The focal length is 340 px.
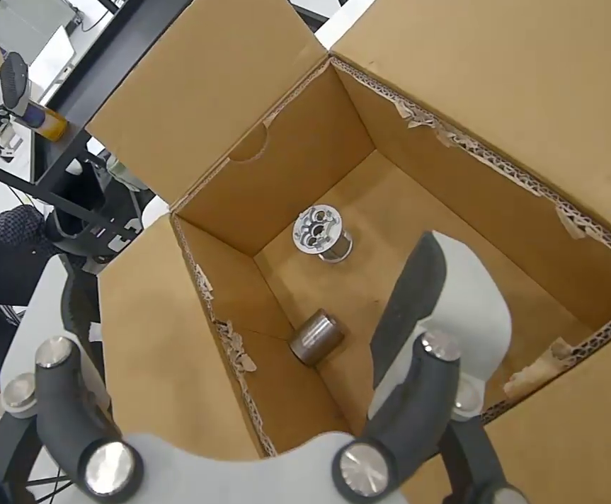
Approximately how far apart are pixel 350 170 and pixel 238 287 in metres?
0.211

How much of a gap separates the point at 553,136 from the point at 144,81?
33.9 centimetres

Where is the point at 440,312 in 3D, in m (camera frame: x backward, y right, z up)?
(-0.082, 0.030, -0.014)

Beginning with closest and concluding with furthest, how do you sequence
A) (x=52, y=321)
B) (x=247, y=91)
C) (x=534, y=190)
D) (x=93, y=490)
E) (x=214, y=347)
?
(x=93, y=490) → (x=52, y=321) → (x=534, y=190) → (x=214, y=347) → (x=247, y=91)

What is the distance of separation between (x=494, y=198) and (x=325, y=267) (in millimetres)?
206

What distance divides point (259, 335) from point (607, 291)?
0.255 meters

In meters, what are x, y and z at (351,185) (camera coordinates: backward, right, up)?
(-0.442, 0.057, 0.080)

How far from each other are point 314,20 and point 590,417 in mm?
1027

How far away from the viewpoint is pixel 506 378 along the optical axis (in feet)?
1.020

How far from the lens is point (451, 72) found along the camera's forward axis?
24.8 cm

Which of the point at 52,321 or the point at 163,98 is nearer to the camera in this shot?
the point at 52,321

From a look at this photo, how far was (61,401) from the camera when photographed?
2.49 inches

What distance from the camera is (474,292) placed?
0.281 feet

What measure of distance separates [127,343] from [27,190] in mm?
534

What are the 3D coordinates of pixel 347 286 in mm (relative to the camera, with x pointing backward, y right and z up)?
(-401, 44, -42)

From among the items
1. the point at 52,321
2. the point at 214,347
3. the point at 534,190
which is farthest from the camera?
the point at 214,347

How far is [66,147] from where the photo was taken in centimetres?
59.5

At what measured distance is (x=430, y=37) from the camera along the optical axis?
264 millimetres

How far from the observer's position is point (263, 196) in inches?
16.32

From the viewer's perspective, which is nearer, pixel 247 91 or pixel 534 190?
pixel 534 190

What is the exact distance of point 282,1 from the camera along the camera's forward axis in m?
0.300

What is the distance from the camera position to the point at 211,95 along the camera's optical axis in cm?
33.0
